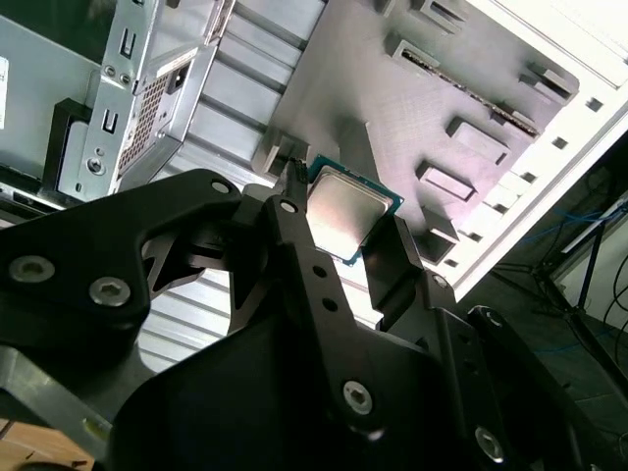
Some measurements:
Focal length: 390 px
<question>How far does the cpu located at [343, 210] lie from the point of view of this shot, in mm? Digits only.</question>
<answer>153</answer>
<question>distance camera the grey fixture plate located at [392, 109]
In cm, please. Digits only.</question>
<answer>33.8</answer>
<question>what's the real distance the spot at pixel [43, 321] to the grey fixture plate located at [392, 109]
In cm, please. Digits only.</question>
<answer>32.2</answer>
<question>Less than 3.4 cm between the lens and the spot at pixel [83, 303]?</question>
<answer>no</answer>
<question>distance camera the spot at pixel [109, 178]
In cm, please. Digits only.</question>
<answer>19.7</answer>
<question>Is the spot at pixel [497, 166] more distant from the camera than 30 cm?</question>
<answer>yes</answer>
